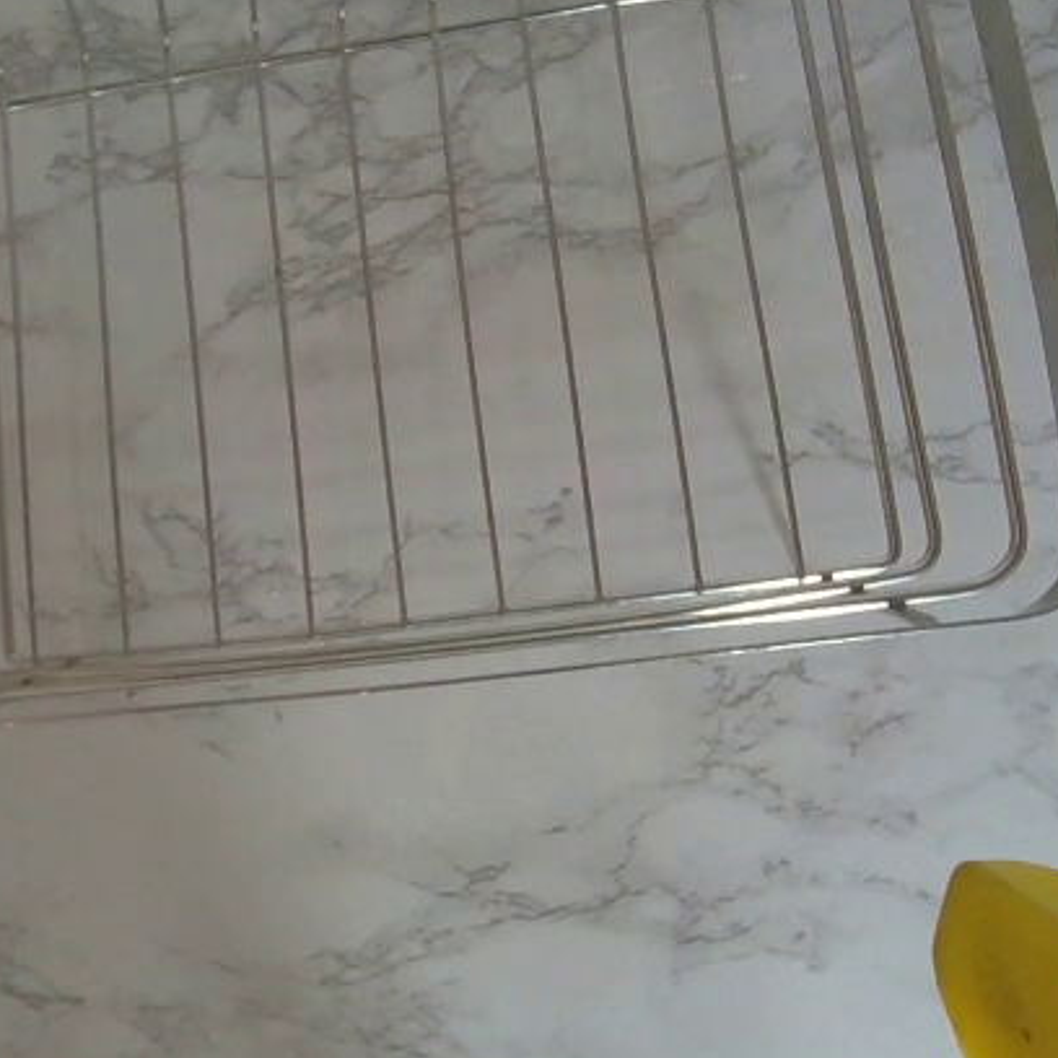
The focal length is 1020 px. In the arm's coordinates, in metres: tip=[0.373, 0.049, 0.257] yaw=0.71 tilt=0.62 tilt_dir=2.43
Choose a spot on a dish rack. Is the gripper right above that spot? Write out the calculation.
Dish rack: pixel (286, 289)
Going straight down, the gripper lands at: (520, 761)
Error right in the image ≈ -0.080 m
Error up in the image ≈ 0.163 m
Image right, in the arm's axes = (cos(yaw), sin(yaw)) = (cos(0.71), sin(0.71)) = (0.758, 0.652)
Image up, in the arm's axes = (-sin(yaw), cos(yaw)) = (-0.652, 0.758)
Move = error right · image right + error up · image up = -0.080 · (0.758, 0.652) + 0.163 · (-0.652, 0.758) = (-0.167, 0.071) m
Target = tip + move = (0.373, 0.049) + (-0.167, 0.071) = (0.206, 0.120) m
Distance to move = √((-0.167)² + 0.071²) = 0.181 m
Lined up (within 0.02 m)? 0.181 ≥ 0.02, so no
